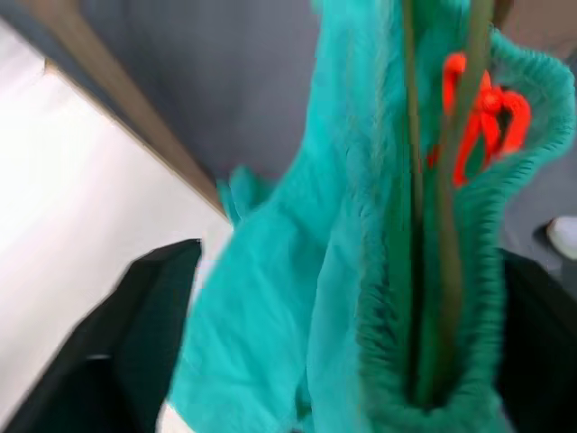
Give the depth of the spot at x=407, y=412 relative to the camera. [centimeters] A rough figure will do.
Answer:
around 6 centimeters
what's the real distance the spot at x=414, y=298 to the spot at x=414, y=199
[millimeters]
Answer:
around 22 millimeters
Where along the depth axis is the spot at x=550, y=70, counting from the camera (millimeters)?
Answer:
around 85 millimeters
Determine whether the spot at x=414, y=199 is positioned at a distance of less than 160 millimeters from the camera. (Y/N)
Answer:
Y
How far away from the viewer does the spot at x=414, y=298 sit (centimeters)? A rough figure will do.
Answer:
around 7 centimeters
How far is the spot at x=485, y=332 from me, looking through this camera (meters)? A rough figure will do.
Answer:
around 0.07 meters
